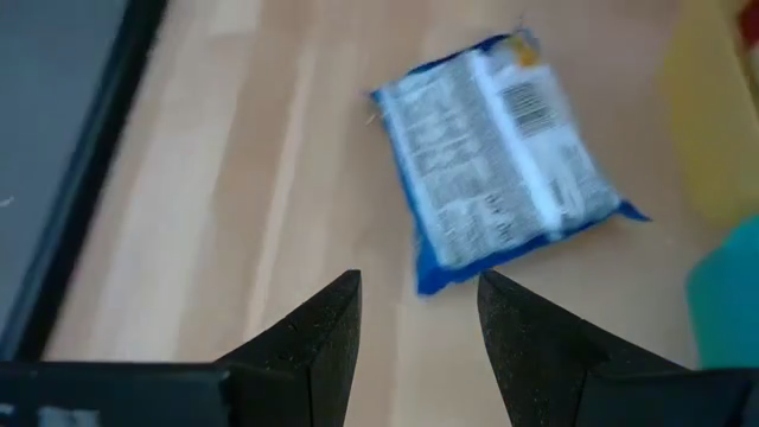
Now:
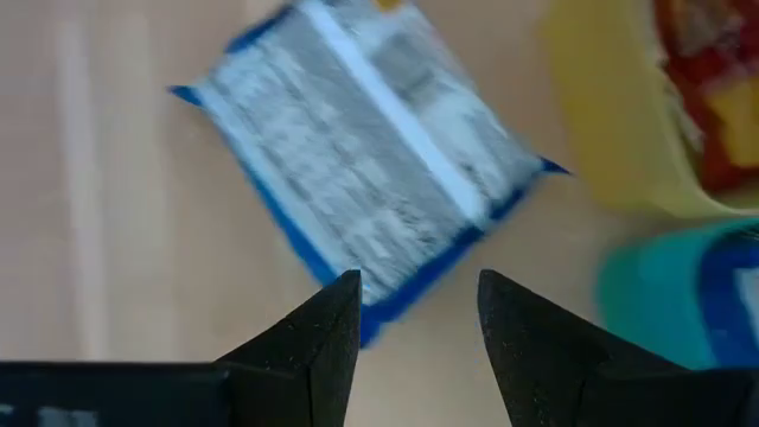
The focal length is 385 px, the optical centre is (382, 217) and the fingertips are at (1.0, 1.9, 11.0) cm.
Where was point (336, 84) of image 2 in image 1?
[472, 106]
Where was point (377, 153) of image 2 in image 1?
[488, 157]
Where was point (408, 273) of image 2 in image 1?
[482, 251]
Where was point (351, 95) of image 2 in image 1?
[480, 115]
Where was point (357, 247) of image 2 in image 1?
[449, 218]
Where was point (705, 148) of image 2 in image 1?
out of view
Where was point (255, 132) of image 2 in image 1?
[406, 126]
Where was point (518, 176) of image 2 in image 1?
[595, 207]
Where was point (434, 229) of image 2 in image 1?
[513, 224]
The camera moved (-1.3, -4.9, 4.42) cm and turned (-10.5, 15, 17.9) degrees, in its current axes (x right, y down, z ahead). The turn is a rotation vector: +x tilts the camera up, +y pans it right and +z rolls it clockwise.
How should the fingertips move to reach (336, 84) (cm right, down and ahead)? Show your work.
Same point in image 1: (472, 106)
Lens distortion: small
With the camera's turn undone = (472, 106) rotated by (10.5, -15, -17.9) degrees = (322, 19)
Shift in y = 19 − 84 = -65 px
Pixels from centre = 19 − 217 = -198 px
Depth = (focal length × move down − pixels from centre × move ahead) ÷ shift = (385 × (-4.9) − (-198) × 4.42) ÷ (-65) = (-1886.5 − (-875.16)) ÷ (-65) = -1011.34 ÷ (-65) = 15.6 cm
Right of the camera = (x − centre x) × depth ÷ focal length = (336 − 382) × 15.6 ÷ 385 = -1.9 cm
Down from the camera = (y − centre y) × depth ÷ focal length = (84 − 217) × 15.6 ÷ 385 = -5.4 cm
Offset = (right, down, depth) − fingertips = (-1.9, -5.4, 15.6) − (1.0, 1.9, 11.0) = (-2.9, -7.3, 4.6) cm
Between the fingers? no
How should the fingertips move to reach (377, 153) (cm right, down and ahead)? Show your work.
Same point in image 1: (488, 157)
Lens distortion: small
With the camera's turn undone = (488, 157) rotated by (10.5, -15, -17.9) degrees = (354, 70)
Shift in y = 70 − 153 = -83 px
Pixels from centre = 70 − 217 = -147 px
Depth = (focal length × move down − pixels from centre × move ahead) ÷ shift = (385 × (-4.9) − (-147) × 4.42) ÷ (-83) = (-1886.5 − (-649.74)) ÷ (-83) = -1236.76 ÷ (-83) = 14.9 cm
Right of the camera = (x − centre x) × depth ÷ focal length = (377 − 382) × 14.9 ÷ 385 = -0.2 cm
Down from the camera = (y − centre y) × depth ÷ focal length = (153 − 217) × 14.9 ÷ 385 = -2.5 cm
Offset = (right, down, depth) − fingertips = (-0.2, -2.5, 14.9) − (1.0, 1.9, 11.0) = (-1.2, -4.4, 3.9) cm
Between the fingers? no
